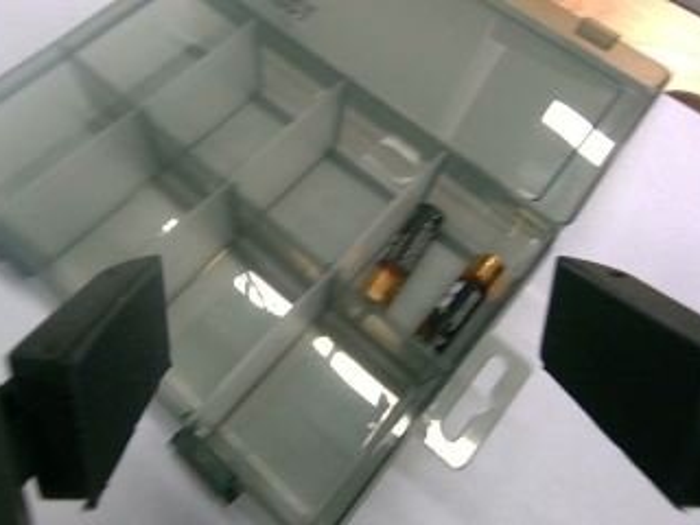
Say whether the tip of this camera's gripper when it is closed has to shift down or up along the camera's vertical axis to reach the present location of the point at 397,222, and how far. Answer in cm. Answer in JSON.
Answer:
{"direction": "up", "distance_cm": 2.2}

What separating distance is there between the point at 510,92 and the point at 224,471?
0.215 metres

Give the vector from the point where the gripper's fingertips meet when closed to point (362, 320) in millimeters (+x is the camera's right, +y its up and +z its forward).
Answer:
(5, -15, 61)

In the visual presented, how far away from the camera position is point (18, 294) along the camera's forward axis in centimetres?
18.0

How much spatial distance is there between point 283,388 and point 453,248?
92mm

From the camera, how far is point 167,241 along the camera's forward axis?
0.157m

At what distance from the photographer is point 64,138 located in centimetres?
20.8

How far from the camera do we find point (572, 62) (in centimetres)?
25.4

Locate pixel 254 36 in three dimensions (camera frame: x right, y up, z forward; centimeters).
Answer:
(-4.1, 9.6, 19.9)

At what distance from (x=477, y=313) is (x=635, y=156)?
0.127m

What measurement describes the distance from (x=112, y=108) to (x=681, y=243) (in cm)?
25.4

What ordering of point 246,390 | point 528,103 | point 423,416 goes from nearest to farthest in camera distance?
point 423,416, point 246,390, point 528,103

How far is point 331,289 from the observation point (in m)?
0.167

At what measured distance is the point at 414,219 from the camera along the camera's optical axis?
19.5cm

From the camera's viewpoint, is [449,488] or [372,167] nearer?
[449,488]

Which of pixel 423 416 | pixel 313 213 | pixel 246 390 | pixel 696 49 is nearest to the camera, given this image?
pixel 423 416

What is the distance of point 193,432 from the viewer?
13.2 cm

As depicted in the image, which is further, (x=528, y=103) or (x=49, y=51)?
(x=528, y=103)

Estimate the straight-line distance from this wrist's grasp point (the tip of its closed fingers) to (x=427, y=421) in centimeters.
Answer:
5.9

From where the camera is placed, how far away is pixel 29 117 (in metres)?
0.188

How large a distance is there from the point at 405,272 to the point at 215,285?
0.076m

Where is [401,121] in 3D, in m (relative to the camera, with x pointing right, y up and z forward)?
(0.020, 0.055, 0.188)

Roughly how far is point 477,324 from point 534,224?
4.4 centimetres

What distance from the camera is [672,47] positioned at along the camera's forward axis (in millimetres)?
300

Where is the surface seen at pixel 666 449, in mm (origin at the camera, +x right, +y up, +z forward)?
(44, -26, 70)

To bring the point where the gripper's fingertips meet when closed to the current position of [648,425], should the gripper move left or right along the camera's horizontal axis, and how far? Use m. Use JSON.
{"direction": "right", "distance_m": 0.044}
